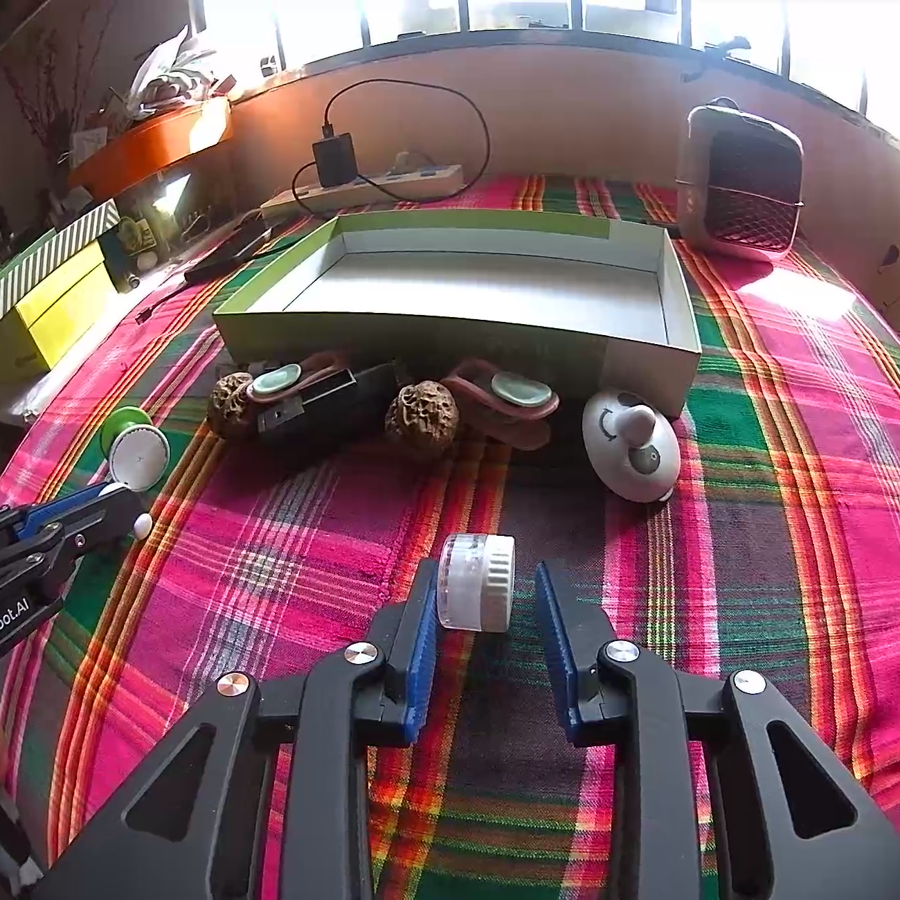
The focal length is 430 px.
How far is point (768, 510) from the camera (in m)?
0.138
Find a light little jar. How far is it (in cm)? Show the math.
Pixel: (476, 583)
Edge pixels: (471, 631), (478, 533)
Size in the image = sqrt((478 - 471)^2 + (631 - 533)^2) = 98 px
Actual size ≈ 2.7 cm
Distance = focal length * actual size / size in the image = 430 * 2.7 / 98 = 11.8 cm
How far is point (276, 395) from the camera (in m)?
0.163
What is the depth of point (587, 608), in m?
0.092
